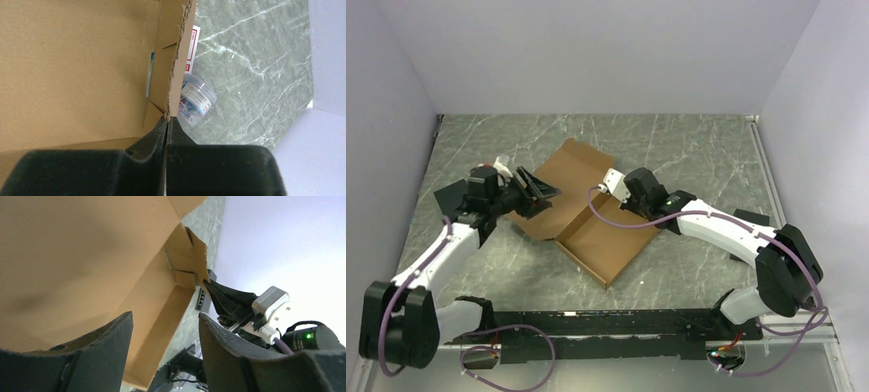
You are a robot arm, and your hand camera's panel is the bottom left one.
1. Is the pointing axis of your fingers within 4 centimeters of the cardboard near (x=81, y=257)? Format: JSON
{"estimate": false}
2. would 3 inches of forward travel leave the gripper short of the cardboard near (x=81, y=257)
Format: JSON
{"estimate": false}
